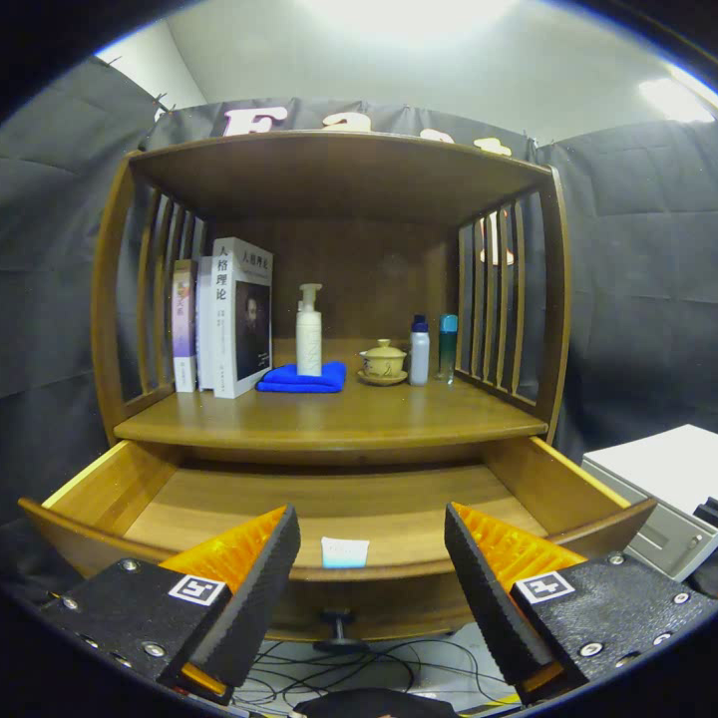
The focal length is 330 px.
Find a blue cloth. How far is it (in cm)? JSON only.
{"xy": [282, 380], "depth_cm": 49.2}
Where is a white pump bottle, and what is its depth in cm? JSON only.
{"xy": [308, 317], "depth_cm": 52.5}
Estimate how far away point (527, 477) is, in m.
0.350
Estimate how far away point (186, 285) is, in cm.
42.4
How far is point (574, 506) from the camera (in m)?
0.251
